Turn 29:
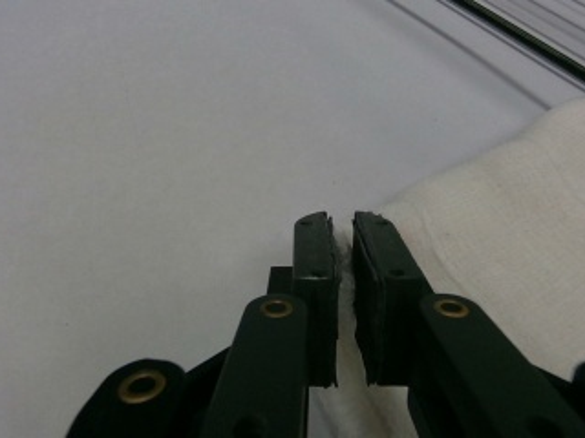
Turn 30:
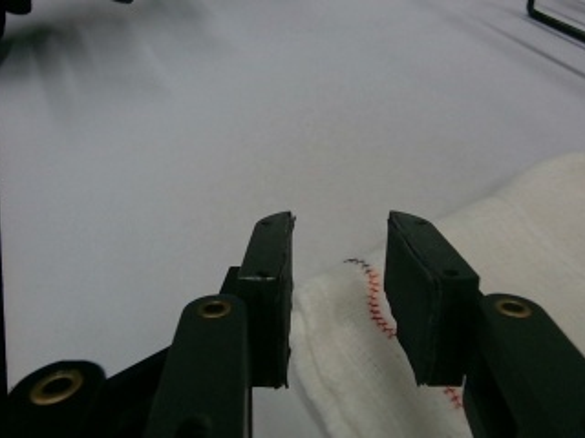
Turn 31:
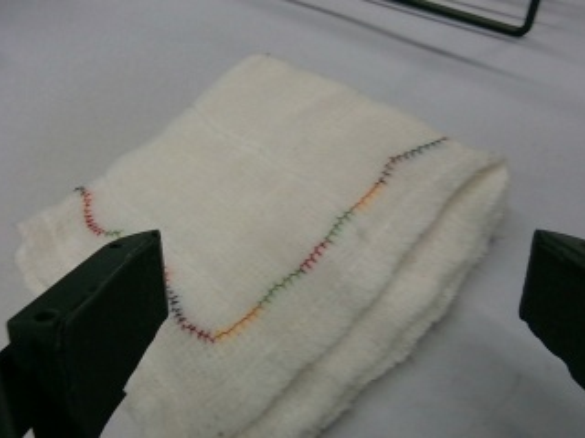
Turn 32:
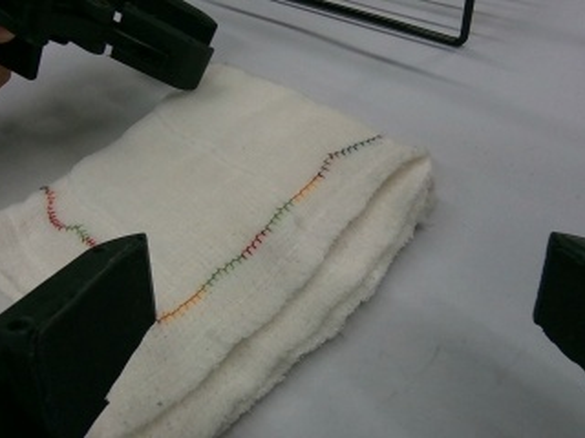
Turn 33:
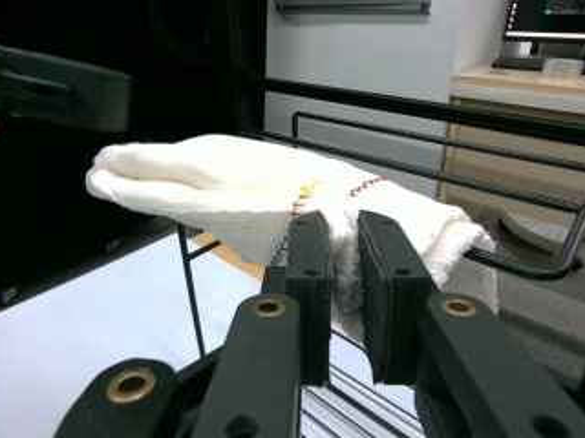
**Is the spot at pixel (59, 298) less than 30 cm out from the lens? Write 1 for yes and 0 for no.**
0

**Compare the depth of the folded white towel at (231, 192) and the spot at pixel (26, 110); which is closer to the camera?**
the folded white towel at (231, 192)

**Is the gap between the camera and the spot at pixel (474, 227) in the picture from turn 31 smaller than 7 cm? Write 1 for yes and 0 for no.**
0

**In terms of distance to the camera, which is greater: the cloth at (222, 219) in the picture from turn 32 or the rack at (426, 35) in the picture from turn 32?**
the rack

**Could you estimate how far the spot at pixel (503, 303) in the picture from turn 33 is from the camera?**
around 135.8 cm

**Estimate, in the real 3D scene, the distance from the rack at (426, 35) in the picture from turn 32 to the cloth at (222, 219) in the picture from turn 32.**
around 15.3 cm

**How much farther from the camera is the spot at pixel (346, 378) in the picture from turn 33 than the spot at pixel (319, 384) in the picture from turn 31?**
27.6 cm

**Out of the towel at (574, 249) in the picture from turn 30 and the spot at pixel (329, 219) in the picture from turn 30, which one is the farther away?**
the spot at pixel (329, 219) in the picture from turn 30

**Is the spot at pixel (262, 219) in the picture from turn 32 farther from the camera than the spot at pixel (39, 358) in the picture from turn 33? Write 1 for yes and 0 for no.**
0

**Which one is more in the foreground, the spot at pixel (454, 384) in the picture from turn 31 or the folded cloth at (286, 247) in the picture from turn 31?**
the spot at pixel (454, 384) in the picture from turn 31

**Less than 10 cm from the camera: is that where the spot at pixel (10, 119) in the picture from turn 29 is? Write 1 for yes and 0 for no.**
0

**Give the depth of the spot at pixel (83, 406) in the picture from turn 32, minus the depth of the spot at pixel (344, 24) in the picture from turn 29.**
-12.4 cm

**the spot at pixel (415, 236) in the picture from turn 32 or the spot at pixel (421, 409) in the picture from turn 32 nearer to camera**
the spot at pixel (421, 409) in the picture from turn 32

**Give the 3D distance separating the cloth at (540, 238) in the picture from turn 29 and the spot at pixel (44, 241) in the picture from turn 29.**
around 15.6 cm

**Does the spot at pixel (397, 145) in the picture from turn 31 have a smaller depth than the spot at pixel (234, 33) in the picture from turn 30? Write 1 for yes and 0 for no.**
1

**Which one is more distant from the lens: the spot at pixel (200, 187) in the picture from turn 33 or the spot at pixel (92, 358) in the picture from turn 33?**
the spot at pixel (92, 358) in the picture from turn 33

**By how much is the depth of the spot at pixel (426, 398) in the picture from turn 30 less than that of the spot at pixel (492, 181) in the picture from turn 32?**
6.0 cm

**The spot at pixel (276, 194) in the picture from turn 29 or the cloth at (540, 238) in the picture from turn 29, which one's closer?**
the cloth at (540, 238) in the picture from turn 29

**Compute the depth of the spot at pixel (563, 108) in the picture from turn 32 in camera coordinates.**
around 16.8 cm

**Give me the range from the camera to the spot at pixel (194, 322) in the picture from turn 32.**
around 13.5 cm

